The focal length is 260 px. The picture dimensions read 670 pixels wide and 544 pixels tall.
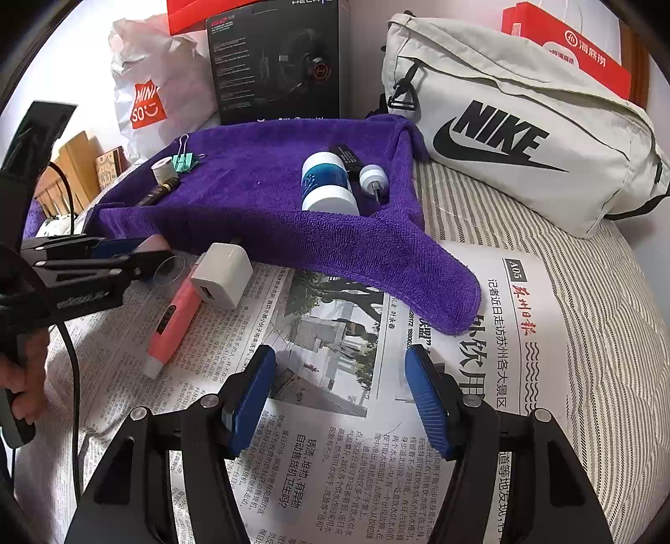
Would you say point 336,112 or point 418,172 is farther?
point 336,112

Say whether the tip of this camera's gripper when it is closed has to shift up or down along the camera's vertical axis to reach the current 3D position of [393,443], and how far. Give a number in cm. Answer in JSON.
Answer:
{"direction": "down", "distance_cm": 3.2}

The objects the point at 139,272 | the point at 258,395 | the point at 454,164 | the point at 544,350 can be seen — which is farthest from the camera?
the point at 454,164

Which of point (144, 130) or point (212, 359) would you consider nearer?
point (212, 359)

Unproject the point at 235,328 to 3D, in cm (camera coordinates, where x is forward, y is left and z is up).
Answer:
(13.4, 5.8, -2.5)

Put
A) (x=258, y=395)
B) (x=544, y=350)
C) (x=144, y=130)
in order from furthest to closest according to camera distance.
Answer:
(x=144, y=130) → (x=544, y=350) → (x=258, y=395)

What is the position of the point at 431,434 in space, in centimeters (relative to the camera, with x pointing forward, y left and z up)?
(7.3, -3.1, -5.1)

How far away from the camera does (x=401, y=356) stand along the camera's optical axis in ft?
0.400

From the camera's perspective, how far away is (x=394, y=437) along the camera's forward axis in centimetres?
9.6

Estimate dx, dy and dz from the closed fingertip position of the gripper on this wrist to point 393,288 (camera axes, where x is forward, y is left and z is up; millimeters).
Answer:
(13, -28, 35)

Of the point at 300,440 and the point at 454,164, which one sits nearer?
the point at 300,440

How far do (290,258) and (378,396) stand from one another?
94mm

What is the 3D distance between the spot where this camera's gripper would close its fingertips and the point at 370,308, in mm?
30

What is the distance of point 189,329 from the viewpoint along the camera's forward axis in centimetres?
13.3

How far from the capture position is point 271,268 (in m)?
0.161

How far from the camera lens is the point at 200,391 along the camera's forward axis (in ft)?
0.359

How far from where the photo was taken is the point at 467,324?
4.72 inches

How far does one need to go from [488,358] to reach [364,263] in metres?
0.086

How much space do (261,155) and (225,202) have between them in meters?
0.106

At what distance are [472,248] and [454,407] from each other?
127 millimetres

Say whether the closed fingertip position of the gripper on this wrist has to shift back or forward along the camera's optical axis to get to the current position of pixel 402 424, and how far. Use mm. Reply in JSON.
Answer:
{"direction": "back", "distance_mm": 30}

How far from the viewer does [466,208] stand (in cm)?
20.7

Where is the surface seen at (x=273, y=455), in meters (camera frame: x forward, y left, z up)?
(0.091, 0.029, -0.074)

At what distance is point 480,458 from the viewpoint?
1.89 inches

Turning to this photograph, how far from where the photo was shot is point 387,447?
9.3 centimetres

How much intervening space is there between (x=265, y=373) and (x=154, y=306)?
10.9 centimetres

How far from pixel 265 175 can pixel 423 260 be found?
0.192 metres
